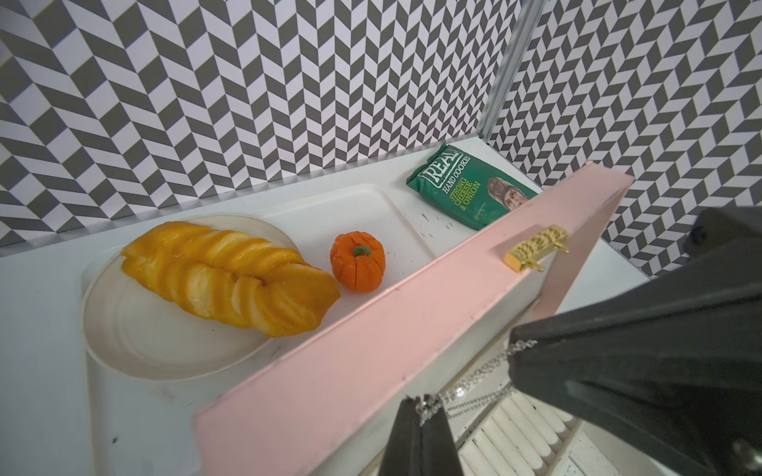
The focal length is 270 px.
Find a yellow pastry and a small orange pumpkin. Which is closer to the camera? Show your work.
Yellow pastry: at (231, 276), depth ≈ 27.4 cm
Small orange pumpkin: at (358, 261), depth ≈ 32.9 cm
Comparison: 27.4 < 32.9
Answer: yellow pastry
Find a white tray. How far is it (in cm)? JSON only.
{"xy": [370, 191], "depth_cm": 48.1}
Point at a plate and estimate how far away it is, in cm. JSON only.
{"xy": [144, 330], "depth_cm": 27.8}
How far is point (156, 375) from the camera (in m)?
0.254
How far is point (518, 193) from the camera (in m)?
0.525
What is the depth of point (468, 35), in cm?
51.3
